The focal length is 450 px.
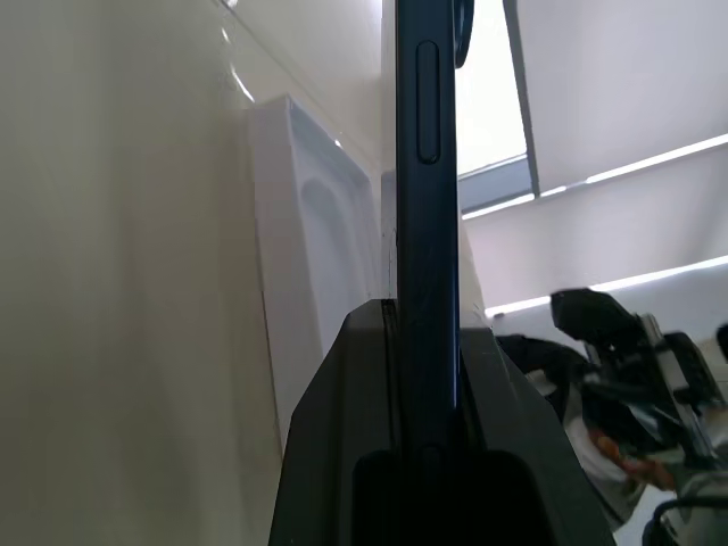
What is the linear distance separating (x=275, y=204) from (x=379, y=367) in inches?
5.19

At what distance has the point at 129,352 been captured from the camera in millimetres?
113

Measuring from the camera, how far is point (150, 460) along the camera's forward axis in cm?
11.0

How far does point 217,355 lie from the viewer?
0.142 metres

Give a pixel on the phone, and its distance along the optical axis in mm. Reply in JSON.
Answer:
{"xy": [427, 171], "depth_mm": 67}

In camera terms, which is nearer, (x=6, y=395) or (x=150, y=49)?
(x=6, y=395)

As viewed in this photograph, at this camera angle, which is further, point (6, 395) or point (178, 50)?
point (178, 50)

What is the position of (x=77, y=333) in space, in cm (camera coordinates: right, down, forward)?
(-6.5, 1.3, 10.1)

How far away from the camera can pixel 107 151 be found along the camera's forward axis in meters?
0.122

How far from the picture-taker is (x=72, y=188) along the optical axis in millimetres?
109

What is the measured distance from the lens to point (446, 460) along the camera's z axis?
62mm

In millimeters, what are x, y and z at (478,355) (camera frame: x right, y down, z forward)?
(19, 13, 73)

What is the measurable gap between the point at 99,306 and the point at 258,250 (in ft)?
0.247

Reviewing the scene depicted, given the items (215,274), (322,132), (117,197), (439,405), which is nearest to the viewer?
(439,405)

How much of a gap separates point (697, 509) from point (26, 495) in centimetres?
36.3

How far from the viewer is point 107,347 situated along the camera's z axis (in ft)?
0.352

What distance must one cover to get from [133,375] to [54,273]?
0.101 ft

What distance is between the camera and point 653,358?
0.244 metres
